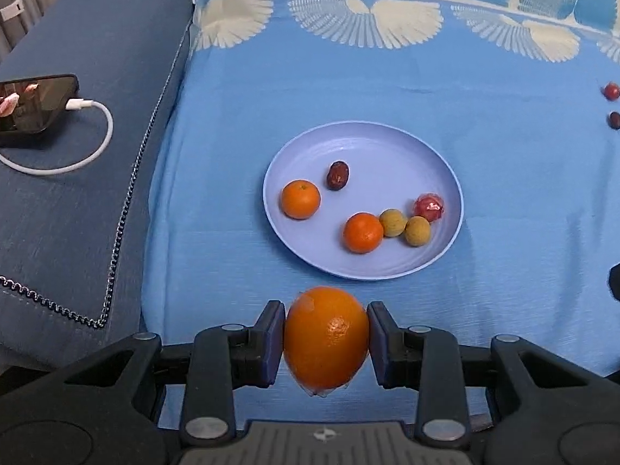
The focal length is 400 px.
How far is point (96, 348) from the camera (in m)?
0.255
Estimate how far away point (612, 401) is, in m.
0.057
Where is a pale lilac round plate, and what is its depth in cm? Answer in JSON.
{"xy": [377, 138], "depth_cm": 46.3}
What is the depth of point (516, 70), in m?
0.586
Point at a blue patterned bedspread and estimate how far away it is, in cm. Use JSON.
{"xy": [502, 176], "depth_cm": 45.3}
